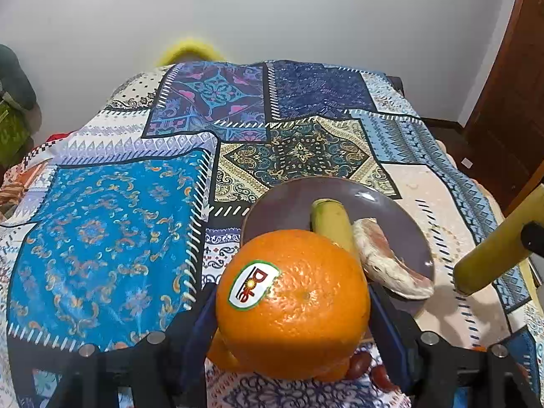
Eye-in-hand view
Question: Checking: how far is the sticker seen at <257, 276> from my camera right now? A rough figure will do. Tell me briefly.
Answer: The sticker seen at <257, 276> sits about 9 centimeters away.

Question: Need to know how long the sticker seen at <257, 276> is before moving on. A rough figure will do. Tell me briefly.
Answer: Roughly 2 centimeters at its longest.

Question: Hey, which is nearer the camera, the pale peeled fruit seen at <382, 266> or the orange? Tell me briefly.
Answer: It's the orange.

